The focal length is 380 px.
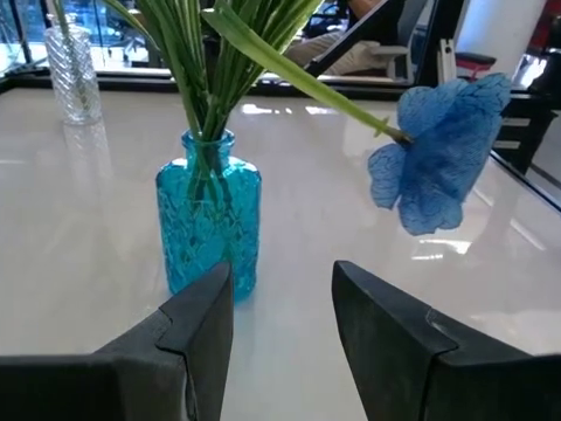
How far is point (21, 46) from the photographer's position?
144.46 inches

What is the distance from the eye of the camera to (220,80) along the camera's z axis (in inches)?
7.40

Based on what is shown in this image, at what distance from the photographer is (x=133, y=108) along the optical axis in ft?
1.93

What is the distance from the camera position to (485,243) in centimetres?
34.8

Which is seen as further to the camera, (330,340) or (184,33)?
(330,340)

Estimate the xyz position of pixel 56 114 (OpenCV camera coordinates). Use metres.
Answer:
(-0.337, -0.145, 0.540)

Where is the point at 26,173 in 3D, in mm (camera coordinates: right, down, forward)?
(-275, -40, 385)

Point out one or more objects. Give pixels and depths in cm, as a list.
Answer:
- blue vase (209, 228): 22.3 cm

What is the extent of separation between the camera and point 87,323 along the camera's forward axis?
0.759 feet

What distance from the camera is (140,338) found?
0.203 ft

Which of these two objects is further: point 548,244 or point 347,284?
point 548,244

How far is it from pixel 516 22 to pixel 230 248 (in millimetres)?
4061

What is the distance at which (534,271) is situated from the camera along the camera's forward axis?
0.32m

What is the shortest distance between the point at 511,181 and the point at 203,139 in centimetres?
39.3

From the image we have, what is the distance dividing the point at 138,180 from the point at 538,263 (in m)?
0.38

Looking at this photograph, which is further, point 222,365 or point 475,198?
point 475,198

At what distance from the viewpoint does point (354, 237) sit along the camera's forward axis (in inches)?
13.37

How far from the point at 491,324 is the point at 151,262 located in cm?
24.6
